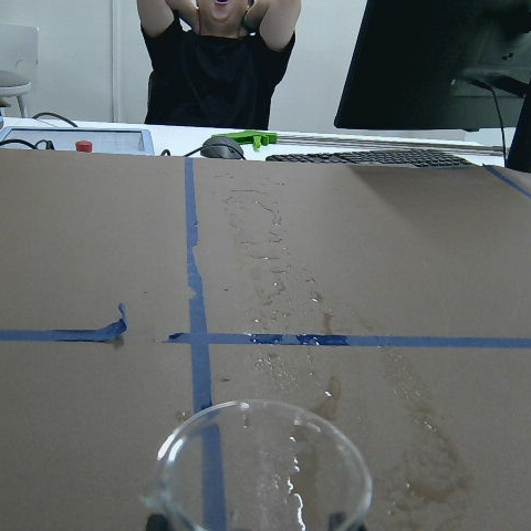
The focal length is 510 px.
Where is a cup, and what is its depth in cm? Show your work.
Position in the image: (251, 465)
Edges: (157, 465), (365, 465)
Apparent size = 365 − 157 = 208 px
Actual size ≈ 8.9 cm
Depth = focal length × actual size ÷ apparent size = 510 × 8.9 ÷ 208 = 21.8 cm
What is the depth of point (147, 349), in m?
0.286
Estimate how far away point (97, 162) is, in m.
0.611
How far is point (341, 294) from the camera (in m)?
0.357
